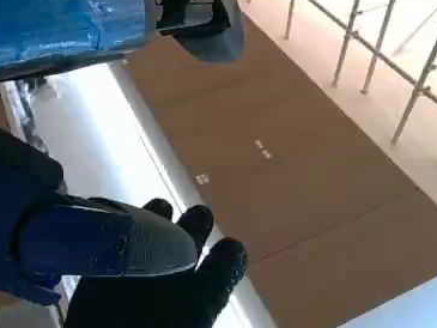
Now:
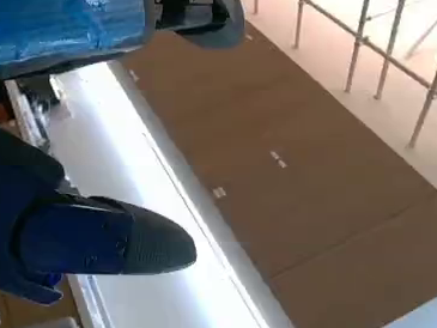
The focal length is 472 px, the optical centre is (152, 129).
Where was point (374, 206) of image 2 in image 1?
[354, 199]
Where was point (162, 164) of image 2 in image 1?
[146, 149]
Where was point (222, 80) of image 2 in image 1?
[210, 67]
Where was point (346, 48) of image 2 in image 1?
[336, 41]
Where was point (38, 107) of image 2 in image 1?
[24, 85]
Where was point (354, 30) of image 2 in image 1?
[345, 24]
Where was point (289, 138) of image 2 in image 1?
[274, 128]
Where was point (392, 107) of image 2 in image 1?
[377, 102]
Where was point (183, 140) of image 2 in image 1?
[169, 126]
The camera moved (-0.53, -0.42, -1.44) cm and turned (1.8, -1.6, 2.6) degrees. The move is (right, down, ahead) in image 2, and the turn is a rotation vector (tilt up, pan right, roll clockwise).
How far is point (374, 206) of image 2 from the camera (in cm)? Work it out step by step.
Match in image 1: (354, 199)
Lens distortion: small
With the camera's turn undone = (354, 199) rotated by (-1.8, 1.6, -2.6) degrees = (374, 205)
Shift in y = 205 - 206 = -1 px, too small to triangulate
Depth: about 187.3 cm
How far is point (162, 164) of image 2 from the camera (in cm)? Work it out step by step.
Match in image 1: (146, 149)
Lens distortion: small
With the camera's turn undone = (146, 149) rotated by (-1.8, 1.6, -2.6) degrees = (160, 164)
Shift in x = 160 - 162 = -2 px, too small to triangulate
Depth: about 247.9 cm
